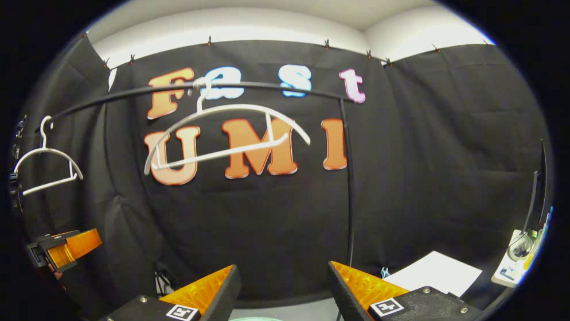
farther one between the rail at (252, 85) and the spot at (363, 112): The spot at (363, 112)
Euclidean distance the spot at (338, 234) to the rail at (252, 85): 103.9 cm
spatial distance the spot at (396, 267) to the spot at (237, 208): 147.3 cm
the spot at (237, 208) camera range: 90.6 cm
